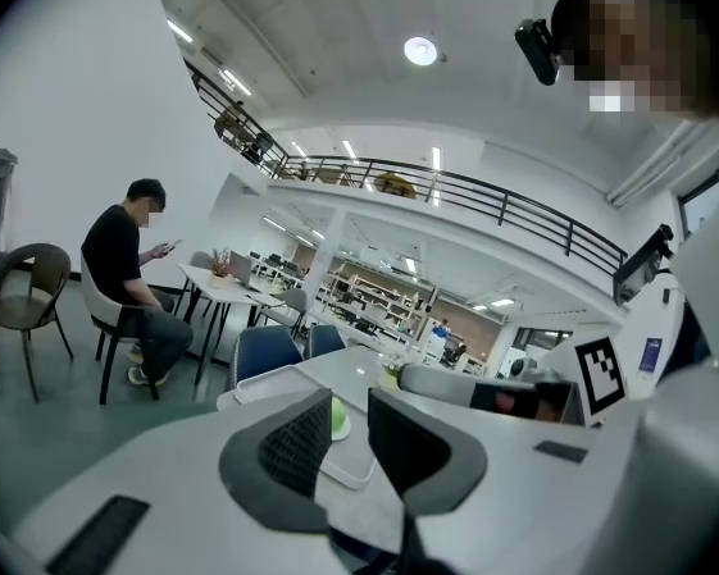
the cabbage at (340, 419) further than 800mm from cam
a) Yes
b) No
b) No
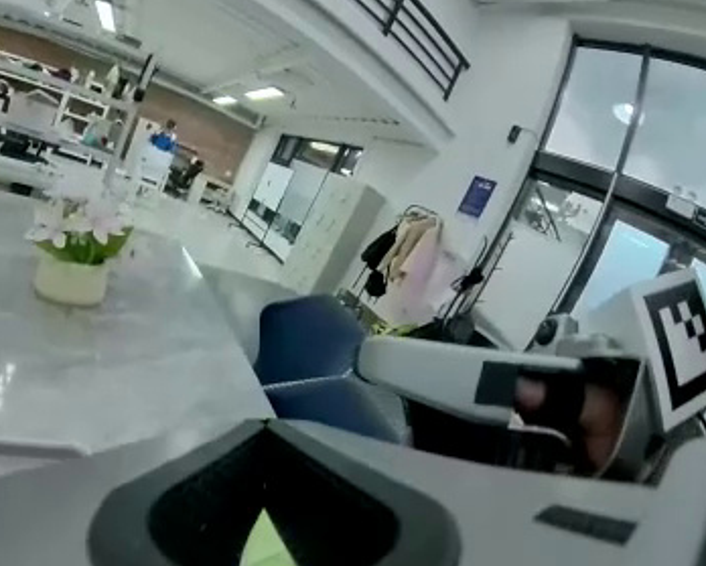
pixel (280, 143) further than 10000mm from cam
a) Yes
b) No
b) No
